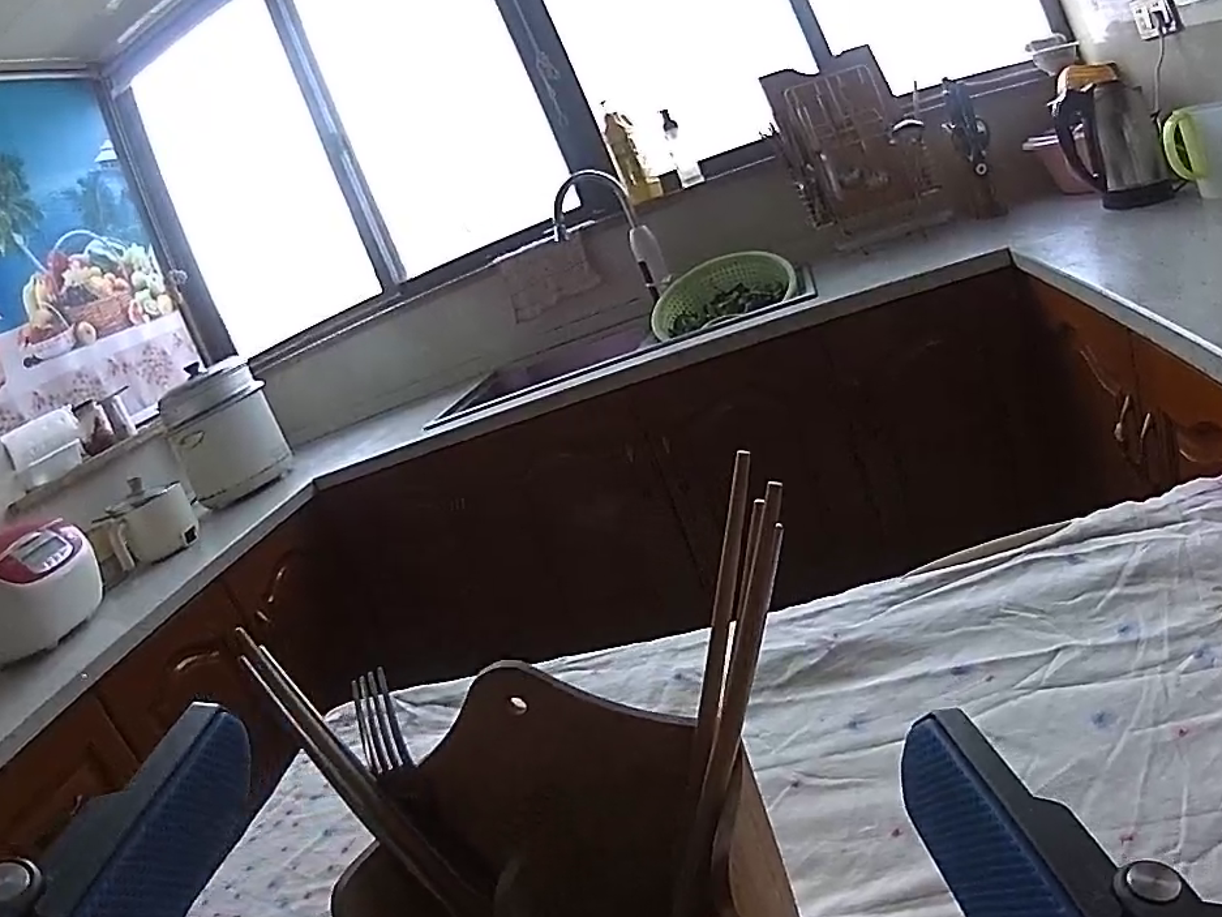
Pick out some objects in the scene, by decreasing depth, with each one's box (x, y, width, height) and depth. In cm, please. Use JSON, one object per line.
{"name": "green plastic basket", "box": [651, 250, 146, 92], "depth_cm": 156.3}
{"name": "electric kettle", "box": [1052, 64, 128, 146], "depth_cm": 105.3}
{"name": "metal fork", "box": [352, 669, 63, 121], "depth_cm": 30.0}

